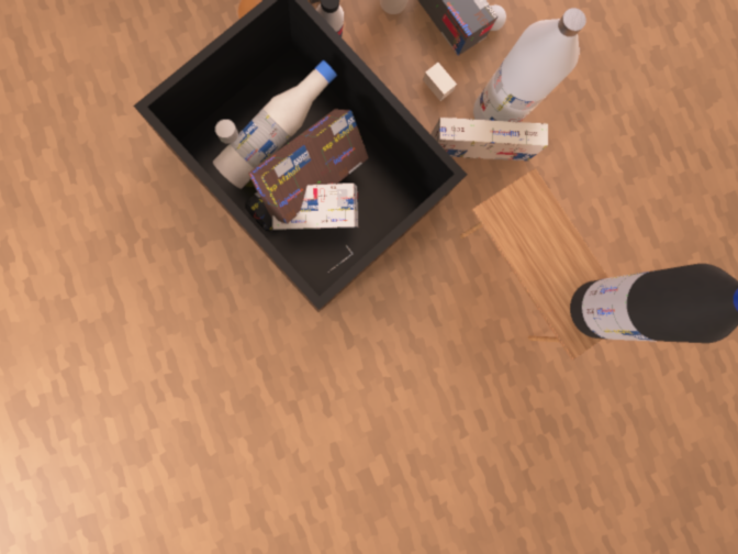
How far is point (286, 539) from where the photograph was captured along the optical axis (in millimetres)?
931

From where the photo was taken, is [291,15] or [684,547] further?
[684,547]

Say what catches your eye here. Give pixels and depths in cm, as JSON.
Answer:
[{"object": "box", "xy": [309, 164], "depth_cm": 82.7}, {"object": "cylinder", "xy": [226, 131], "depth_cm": 84.1}]

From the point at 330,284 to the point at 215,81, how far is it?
381 millimetres

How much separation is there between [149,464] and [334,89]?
71.5 centimetres

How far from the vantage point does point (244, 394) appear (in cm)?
94.5

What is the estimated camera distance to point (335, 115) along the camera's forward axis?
0.859m

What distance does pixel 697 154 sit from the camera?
106.0 centimetres

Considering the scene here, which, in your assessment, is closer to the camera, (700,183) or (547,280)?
(547,280)

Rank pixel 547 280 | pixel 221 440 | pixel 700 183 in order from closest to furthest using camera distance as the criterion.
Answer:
pixel 547 280, pixel 221 440, pixel 700 183

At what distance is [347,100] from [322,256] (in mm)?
277

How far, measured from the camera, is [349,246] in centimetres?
98.1

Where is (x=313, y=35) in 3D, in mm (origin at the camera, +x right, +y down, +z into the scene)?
(-88, -382, 882)

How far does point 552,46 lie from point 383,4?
382 mm

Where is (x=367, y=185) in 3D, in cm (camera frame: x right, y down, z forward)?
(-0.3, -16.3, 99.4)

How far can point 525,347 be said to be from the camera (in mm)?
997

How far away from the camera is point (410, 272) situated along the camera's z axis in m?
0.990

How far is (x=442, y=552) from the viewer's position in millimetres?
953
